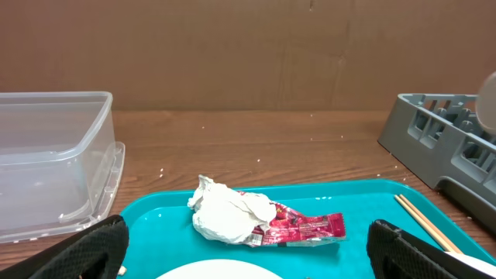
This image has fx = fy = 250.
### Would the left-right distance between the crumpled tissue and the red wrapper start shrinking if the crumpled tissue rolled toward the left of the picture?
No

### Is it true or false that the crumpled tissue lies on the side of the red wrapper opposite the left?
False

